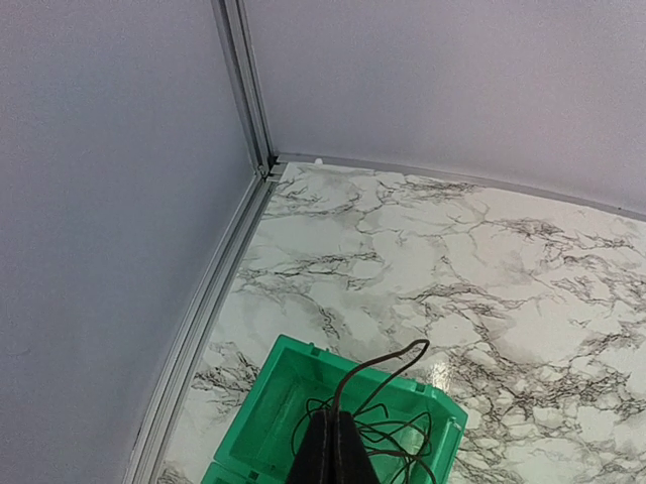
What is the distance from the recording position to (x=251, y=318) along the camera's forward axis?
1.234 feet

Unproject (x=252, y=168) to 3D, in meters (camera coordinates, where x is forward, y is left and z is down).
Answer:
(0.560, 0.130, -0.136)

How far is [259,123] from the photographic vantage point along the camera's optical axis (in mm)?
510

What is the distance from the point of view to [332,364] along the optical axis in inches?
10.29

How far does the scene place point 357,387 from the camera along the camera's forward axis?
27.5 cm

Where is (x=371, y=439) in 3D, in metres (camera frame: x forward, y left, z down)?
(0.286, -0.040, 0.180)

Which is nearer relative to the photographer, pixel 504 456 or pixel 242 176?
pixel 504 456

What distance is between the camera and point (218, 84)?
0.409 meters

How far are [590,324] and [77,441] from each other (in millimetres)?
591

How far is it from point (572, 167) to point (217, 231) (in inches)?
21.84

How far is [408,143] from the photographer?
488 millimetres

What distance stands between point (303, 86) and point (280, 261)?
0.252 m

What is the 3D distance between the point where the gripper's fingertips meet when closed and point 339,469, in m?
0.030

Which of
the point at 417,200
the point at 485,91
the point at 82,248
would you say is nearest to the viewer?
the point at 82,248

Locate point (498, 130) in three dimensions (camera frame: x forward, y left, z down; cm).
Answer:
(42.3, -24.0, -16.8)

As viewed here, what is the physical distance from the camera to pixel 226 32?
1.236 ft

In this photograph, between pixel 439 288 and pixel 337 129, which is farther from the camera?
pixel 337 129

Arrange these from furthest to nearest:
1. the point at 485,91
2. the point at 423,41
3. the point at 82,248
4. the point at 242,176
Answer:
the point at 242,176 → the point at 485,91 → the point at 423,41 → the point at 82,248

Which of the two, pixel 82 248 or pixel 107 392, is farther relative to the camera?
pixel 107 392

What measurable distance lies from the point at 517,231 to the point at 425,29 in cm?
29.2

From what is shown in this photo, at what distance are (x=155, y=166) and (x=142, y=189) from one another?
0.031 metres

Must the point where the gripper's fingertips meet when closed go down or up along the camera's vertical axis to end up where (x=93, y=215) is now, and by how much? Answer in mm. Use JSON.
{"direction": "up", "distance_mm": 83}

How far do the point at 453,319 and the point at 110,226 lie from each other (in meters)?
0.370

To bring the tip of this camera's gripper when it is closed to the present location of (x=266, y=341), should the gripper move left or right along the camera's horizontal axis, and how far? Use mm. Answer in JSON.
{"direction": "left", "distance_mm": 69}

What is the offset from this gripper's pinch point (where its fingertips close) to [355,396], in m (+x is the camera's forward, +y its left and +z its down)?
(0.201, -0.024, 0.083)

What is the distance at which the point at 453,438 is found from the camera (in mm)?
252

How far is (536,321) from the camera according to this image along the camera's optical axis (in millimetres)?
343
